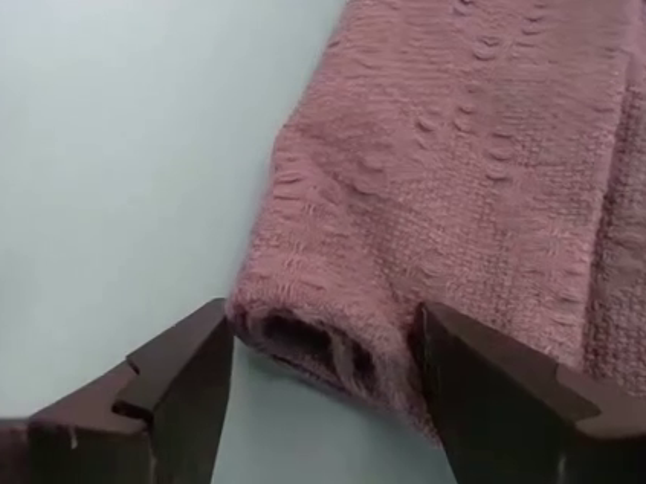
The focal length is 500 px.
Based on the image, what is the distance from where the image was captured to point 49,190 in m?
0.124

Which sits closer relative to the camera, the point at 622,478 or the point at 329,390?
the point at 622,478

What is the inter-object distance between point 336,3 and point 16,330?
133 mm

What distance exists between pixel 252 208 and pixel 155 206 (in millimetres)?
25

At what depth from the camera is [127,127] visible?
0.438 feet

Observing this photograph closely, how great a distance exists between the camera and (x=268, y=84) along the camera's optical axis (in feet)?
0.469

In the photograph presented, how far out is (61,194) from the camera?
12.4 centimetres

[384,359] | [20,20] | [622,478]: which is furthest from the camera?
[20,20]

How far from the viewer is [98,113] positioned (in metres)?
0.135

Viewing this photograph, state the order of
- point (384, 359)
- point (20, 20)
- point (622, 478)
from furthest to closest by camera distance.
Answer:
1. point (20, 20)
2. point (384, 359)
3. point (622, 478)

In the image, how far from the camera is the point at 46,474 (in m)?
0.037

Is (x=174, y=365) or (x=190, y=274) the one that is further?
(x=190, y=274)

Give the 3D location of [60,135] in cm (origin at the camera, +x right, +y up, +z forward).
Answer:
(-7.4, 3.0, 13.1)

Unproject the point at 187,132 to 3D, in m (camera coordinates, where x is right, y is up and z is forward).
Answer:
(-0.038, 0.031, 0.134)

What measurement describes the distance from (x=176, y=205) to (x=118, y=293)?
0.088ft

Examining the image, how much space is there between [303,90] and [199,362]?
9.1cm

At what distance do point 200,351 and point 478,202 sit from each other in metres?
0.077

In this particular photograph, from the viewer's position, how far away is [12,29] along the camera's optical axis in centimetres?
14.6

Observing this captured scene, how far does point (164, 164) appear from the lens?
0.130m

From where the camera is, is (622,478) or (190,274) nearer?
(622,478)

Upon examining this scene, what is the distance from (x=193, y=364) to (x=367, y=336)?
0.039 m

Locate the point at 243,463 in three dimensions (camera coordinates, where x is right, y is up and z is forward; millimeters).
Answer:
(-17, -46, 102)

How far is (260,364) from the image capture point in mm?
111
